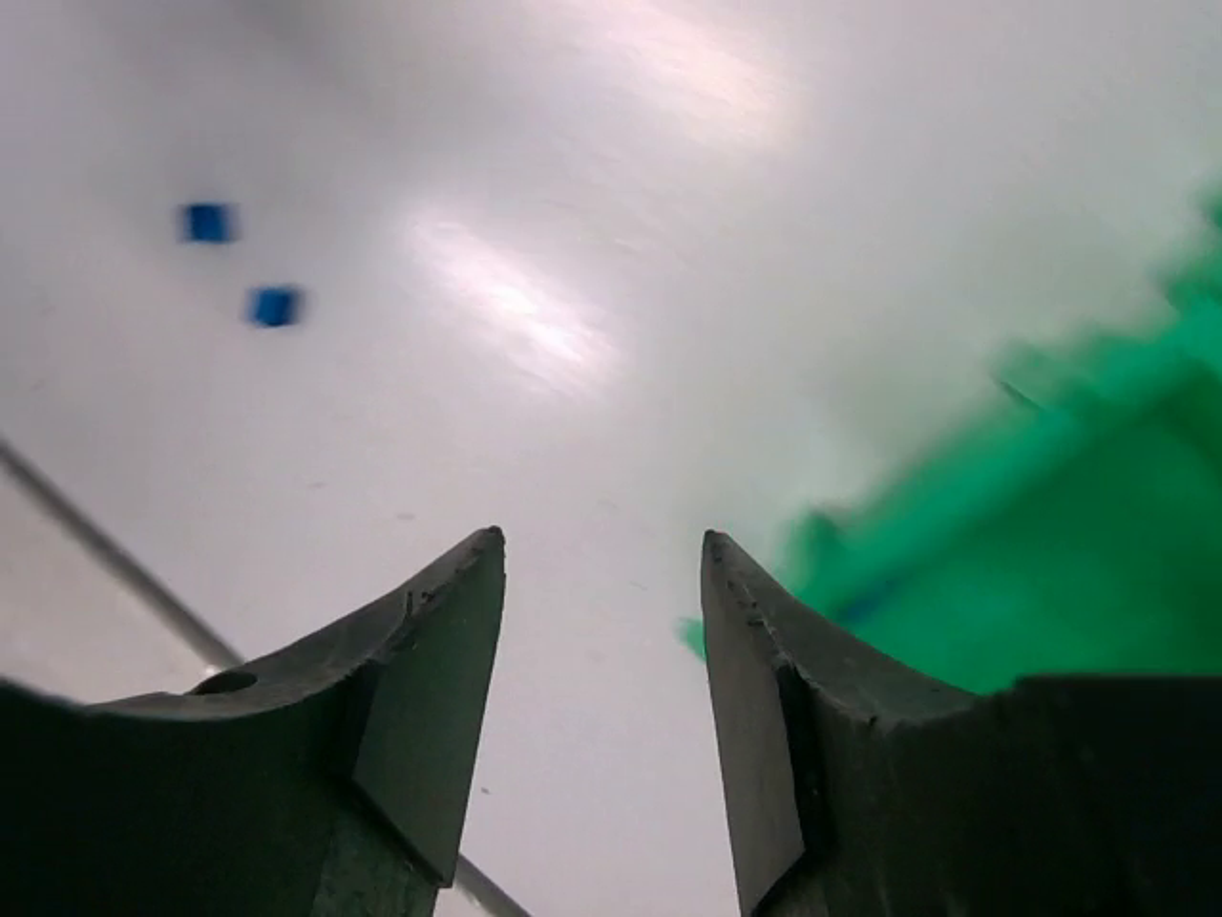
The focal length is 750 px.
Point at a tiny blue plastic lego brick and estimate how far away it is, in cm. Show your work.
Position in the image: (273, 304)
Edges: (251, 306), (298, 306)
Size in the image = 298 - 251 = 47 px
Actual size: about 1.9 cm
Depth = focal length * actual size / size in the image = 750 * 1.9 / 47 = 30.3 cm
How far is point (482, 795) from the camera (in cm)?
35.4
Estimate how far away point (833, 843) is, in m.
0.060
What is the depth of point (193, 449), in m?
0.352
